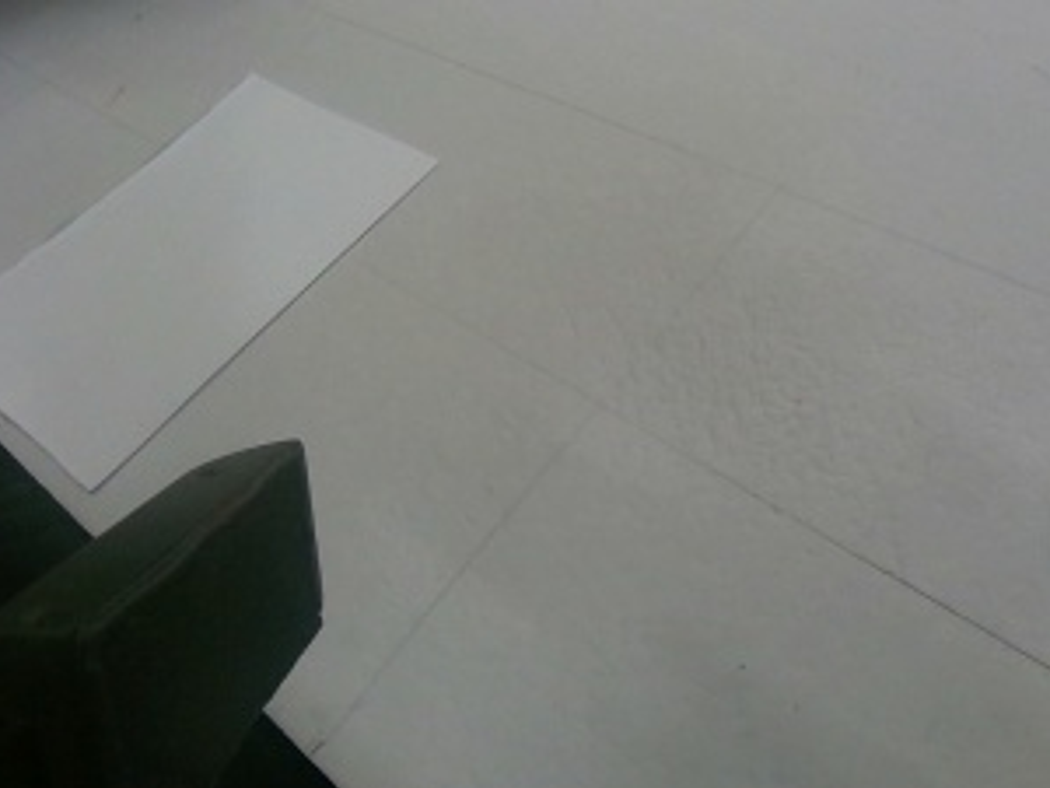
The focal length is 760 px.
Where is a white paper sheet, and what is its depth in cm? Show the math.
Pixel: (103, 330)
Endpoints: (7, 414), (323, 112)
Apparent size = sqrt((323 - 7)^2 + (414 - 112)^2) = 437 px
Real size ≈ 14.7 cm
Depth = focal length * real size / apparent size = 760 * 14.7 / 437 = 25.6 cm
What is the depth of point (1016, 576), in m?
0.168
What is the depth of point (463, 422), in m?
0.207
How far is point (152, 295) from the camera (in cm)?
24.8
